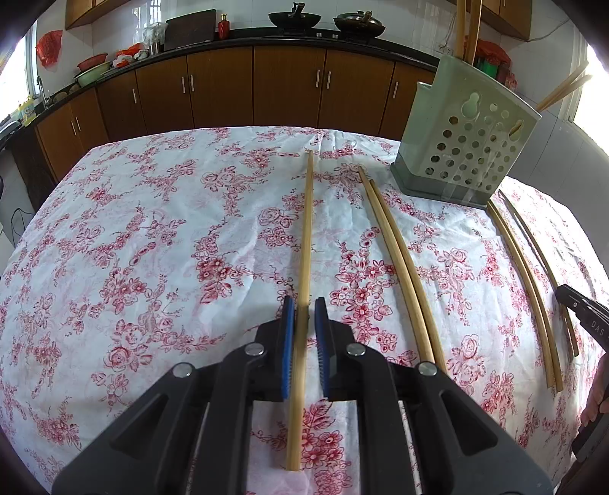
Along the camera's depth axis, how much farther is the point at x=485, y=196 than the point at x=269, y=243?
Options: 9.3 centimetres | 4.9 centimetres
4.9 centimetres
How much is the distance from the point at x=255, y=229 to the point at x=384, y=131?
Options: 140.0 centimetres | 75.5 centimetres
140.0 centimetres
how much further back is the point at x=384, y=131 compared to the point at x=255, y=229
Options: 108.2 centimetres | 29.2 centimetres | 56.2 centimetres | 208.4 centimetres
108.2 centimetres
